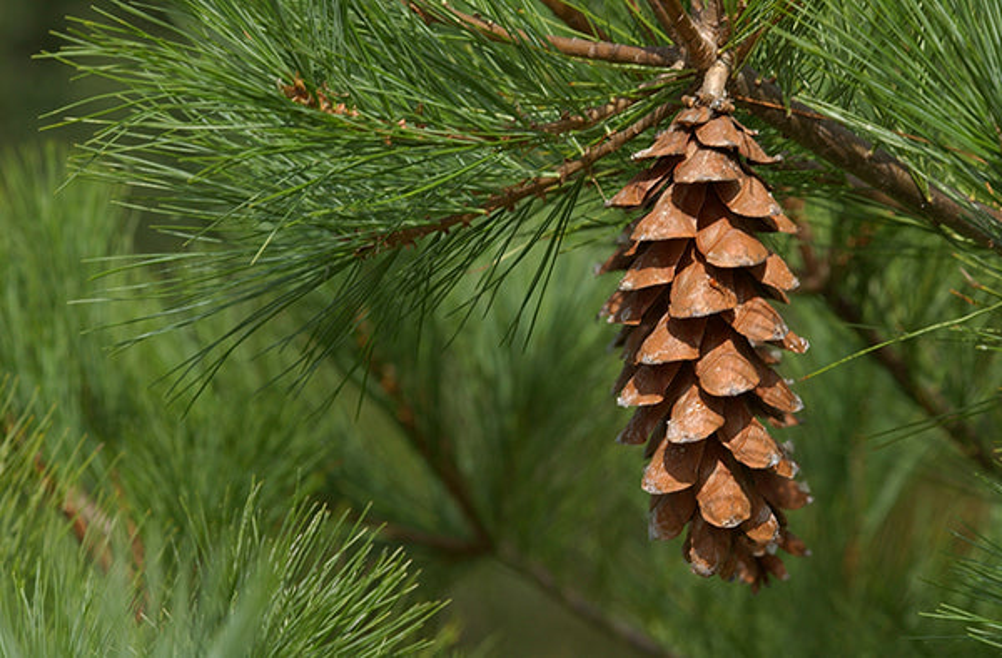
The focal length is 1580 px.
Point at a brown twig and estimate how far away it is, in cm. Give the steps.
Position in the image: (523, 187)
Edges: (356, 254), (677, 107)
Apparent size = sqrt((677 - 356)^2 + (254 - 107)^2) = 353 px
True size: about 10.7 cm
Depth = focal length * true size / apparent size = 1580 * 10.7 / 353 = 47.9 cm
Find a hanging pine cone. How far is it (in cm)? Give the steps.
Position in the image: (707, 348)
Edges: (690, 107), (727, 578)
Apparent size = sqrt((727 - 690)^2 + (578 - 107)^2) = 472 px
True size: about 14.1 cm
Depth = focal length * true size / apparent size = 1580 * 14.1 / 472 = 47.2 cm
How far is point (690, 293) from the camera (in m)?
0.46
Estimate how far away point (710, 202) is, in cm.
47.0
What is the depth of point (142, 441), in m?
0.63
